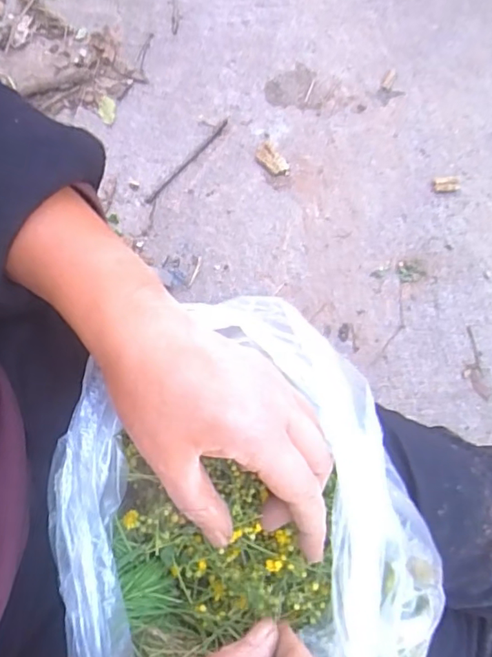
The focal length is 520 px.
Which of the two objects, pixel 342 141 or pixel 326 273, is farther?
pixel 342 141

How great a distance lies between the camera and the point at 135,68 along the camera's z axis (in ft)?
3.002

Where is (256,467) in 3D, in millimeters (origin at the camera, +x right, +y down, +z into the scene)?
(5, 64, 239)

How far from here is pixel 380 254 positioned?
0.770 metres

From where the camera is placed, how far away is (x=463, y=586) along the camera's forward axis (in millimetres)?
366

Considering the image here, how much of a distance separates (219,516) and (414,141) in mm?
776

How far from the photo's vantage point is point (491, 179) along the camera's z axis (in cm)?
82.5

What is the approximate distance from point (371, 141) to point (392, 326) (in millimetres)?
334

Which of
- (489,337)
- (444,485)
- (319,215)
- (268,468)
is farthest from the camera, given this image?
(319,215)

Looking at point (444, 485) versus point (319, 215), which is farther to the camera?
point (319, 215)

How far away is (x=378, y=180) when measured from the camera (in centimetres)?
82.0

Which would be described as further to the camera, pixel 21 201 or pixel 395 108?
pixel 395 108

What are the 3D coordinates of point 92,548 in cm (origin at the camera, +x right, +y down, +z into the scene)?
(-7.3, 10.4, 24.3)

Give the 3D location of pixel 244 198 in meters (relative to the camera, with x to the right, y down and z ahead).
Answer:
(-0.003, -0.204, 0.811)

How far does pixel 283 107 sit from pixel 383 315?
41.4cm

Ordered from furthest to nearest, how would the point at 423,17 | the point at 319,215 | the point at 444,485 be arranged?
the point at 423,17 → the point at 319,215 → the point at 444,485

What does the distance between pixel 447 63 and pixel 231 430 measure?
0.946m

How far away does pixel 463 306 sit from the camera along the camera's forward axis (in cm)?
72.8

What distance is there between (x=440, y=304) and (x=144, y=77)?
634mm

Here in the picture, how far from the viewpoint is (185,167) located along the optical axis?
2.736 feet

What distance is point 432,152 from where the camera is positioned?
84.4cm

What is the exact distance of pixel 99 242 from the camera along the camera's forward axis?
254mm

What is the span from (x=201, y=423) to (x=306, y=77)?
2.798 ft
